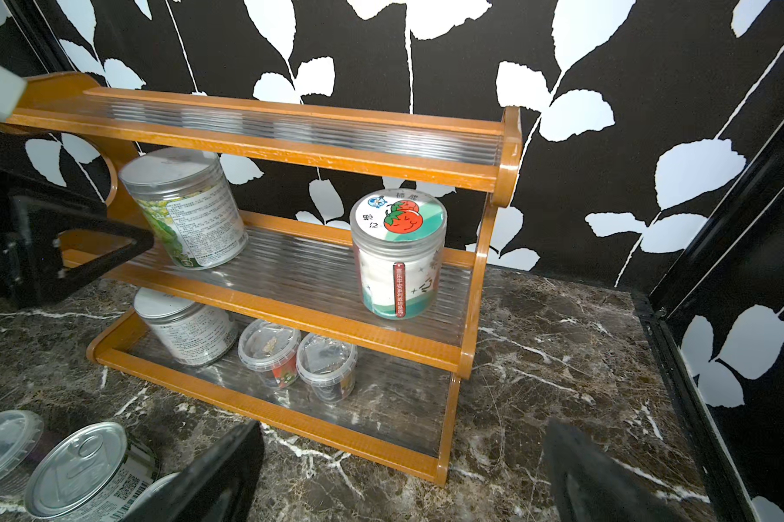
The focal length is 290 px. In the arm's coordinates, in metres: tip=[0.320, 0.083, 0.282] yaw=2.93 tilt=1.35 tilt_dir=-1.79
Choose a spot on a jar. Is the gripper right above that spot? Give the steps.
Jar: at (175, 182)
Where the gripper would land: below the picture
Error right in the picture ≈ -0.207 m
Error up in the picture ≈ 0.211 m
Picture right, in the arm's axes = (cos(yaw), sin(yaw)) = (cos(2.93), sin(2.93)) = (-0.978, 0.210)
Picture up, in the arm's axes = (-sin(yaw), cos(yaw)) = (-0.210, -0.978)
Move = error right × picture right + error up × picture up = -0.207 × (-0.978, 0.210) + 0.211 × (-0.210, -0.978) = (0.158, -0.250) m
Target = tip + move = (0.320, 0.083) + (0.158, -0.250) = (0.478, -0.167) m
Distance to move = √(0.158² + (-0.250)²) = 0.296 m
Lined up (within 0.02 m)? 0.296 ≥ 0.02, so no
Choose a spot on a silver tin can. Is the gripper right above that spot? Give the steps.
Silver tin can: at (96, 472)
Where the gripper would land: below the picture
Error right in the picture ≈ -0.285 m
Error up in the picture ≈ 0.055 m
Picture right, in the arm's axes = (cos(yaw), sin(yaw)) = (cos(2.93), sin(2.93)) = (-0.978, 0.210)
Picture up, in the arm's axes = (-sin(yaw), cos(yaw)) = (-0.210, -0.978)
Move = error right × picture right + error up × picture up = -0.285 × (-0.978, 0.210) + 0.055 × (-0.210, -0.978) = (0.267, -0.114) m
Target = tip + move = (0.320, 0.083) + (0.267, -0.114) = (0.587, -0.031) m
Distance to move = √(0.267² + (-0.114)²) = 0.290 m
Lined up (within 0.02 m)? 0.290 ≥ 0.02, so no
